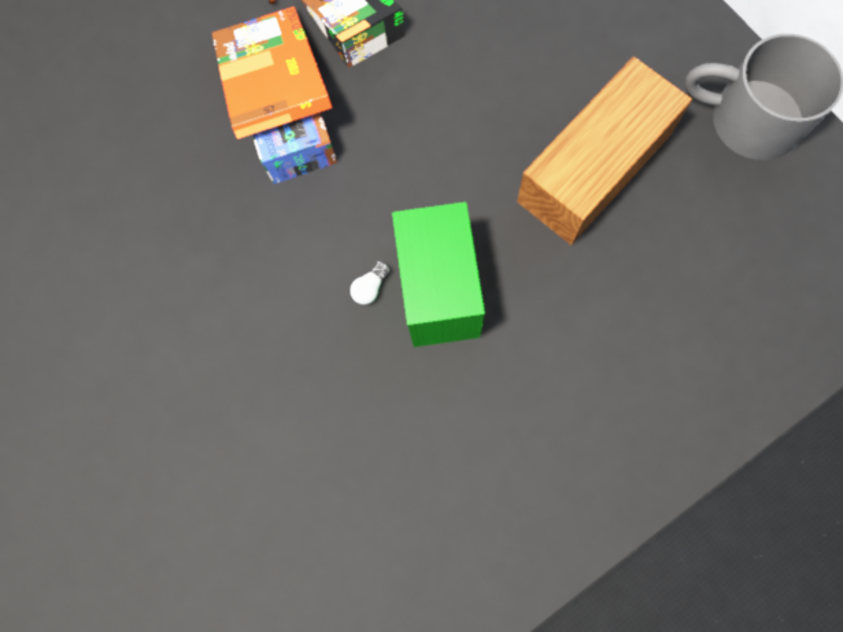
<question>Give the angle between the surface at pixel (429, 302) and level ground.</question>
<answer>0 deg.</answer>
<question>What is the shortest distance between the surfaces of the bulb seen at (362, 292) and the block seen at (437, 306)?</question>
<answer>10 mm.</answer>
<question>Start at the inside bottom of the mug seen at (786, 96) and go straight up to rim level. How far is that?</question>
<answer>62 mm.</answer>
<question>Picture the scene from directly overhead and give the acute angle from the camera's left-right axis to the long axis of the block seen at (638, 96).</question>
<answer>48 deg.</answer>
